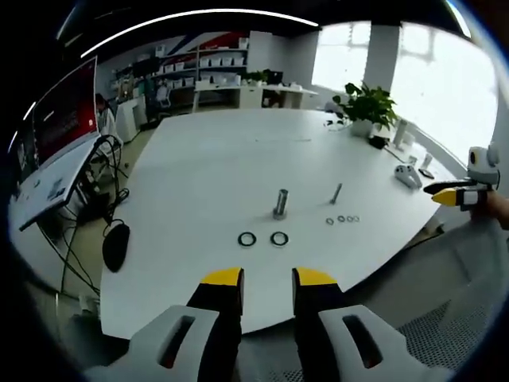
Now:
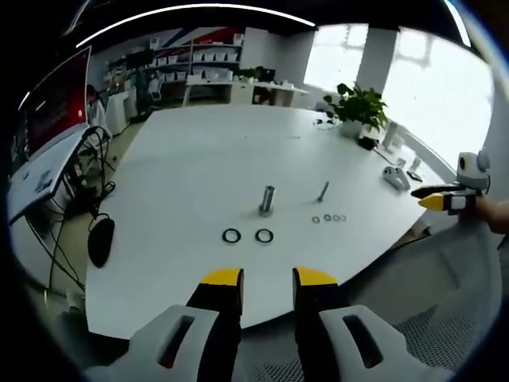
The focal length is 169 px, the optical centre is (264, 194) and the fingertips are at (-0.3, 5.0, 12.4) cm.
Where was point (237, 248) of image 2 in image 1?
[252, 251]
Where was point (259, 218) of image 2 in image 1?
[273, 221]
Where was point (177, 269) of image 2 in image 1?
[192, 272]
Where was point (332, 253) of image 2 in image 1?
[345, 254]
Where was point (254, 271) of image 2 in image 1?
[268, 274]
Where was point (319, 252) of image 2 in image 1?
[333, 254]
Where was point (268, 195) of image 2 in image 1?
[282, 198]
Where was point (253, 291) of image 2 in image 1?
[264, 293]
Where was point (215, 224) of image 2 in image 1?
[230, 229]
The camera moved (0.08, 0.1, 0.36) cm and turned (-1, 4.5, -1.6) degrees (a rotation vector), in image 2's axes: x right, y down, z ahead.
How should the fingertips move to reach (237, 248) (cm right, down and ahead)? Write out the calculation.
Same point in image 1: (252, 251)
Lens distortion: small
Corrected for the turn = (252, 251) rotated by (1, -4.5, 1.6) degrees = (237, 248)
Parallax in x = 237 − 237 = 0 px, too small to triangulate
Depth by eye ≈ 28.8 cm
Right of the camera ≈ -5.0 cm
Down from the camera ≈ 9.7 cm
Offset = (right, down, depth) − fingertips = (-5.0, 9.7, 28.8) − (-0.3, 5.0, 12.4) = (-4.7, 4.7, 16.4) cm
Would closing now pinch that exact spot? no
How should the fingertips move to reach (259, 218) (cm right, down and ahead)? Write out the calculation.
Same point in image 1: (273, 221)
Lens distortion: small
Corrected for the turn = (273, 221) rotated by (1, -4.5, 1.6) degrees = (259, 218)
Parallax in x = 259 − 259 = 0 px, too small to triangulate
Depth by eye ≈ 34.8 cm
Right of the camera = (x − centre x) × depth / focal length = (259 − 264) × 34.8 / 169 = -1.0 cm
Down from the camera = (y − centre y) × depth / focal length = (218 − 194) × 34.8 / 169 = 4.9 cm
Offset = (right, down, depth) − fingertips = (-1.0, 4.9, 34.8) − (-0.3, 5.0, 12.4) = (-0.7, -0.1, 22.4) cm
Would closing now pinch that exact spot? no
